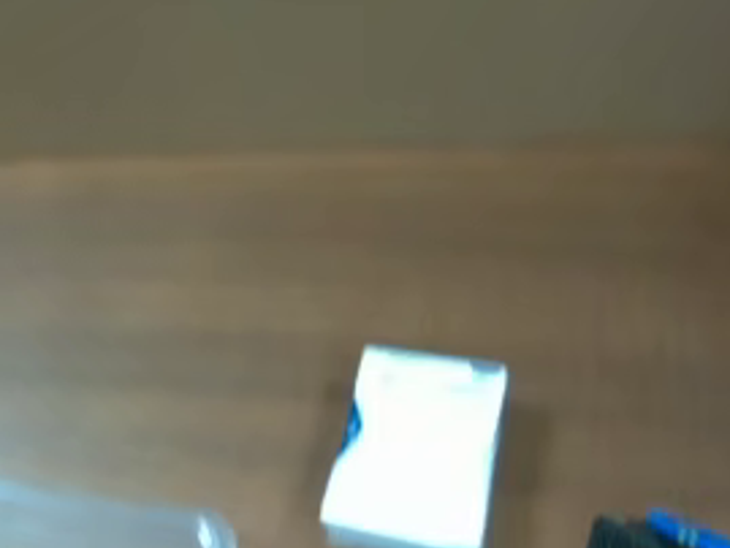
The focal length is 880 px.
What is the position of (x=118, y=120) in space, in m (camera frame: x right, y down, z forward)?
(-0.198, -0.123, 0.684)

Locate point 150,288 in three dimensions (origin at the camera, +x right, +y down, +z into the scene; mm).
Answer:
(-156, 11, 626)

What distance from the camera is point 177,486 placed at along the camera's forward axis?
521 millimetres

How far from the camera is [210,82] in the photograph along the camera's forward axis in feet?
2.130

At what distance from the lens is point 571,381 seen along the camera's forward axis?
0.558 meters

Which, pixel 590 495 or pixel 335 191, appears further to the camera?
pixel 335 191

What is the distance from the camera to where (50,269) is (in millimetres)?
645

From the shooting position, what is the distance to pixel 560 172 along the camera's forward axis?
2.219ft

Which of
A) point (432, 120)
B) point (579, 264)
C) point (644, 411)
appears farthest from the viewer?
point (432, 120)

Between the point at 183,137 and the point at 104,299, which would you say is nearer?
the point at 104,299

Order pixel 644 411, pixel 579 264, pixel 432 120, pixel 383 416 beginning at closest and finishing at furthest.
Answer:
pixel 383 416, pixel 644 411, pixel 579 264, pixel 432 120

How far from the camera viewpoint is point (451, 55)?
0.622 m

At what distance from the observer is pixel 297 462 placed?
0.529 meters

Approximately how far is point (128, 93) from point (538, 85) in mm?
299

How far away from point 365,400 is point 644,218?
0.251m

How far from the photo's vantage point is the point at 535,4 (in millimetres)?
589

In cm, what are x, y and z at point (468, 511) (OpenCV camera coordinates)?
(4.9, 11.9, 46.6)

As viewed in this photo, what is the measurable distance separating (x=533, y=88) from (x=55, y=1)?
1.124 feet

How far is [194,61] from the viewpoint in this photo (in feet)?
2.078

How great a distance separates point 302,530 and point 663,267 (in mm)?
288

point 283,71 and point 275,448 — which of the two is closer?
point 275,448

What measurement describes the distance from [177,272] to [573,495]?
0.984 ft

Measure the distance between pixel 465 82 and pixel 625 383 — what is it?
229 millimetres
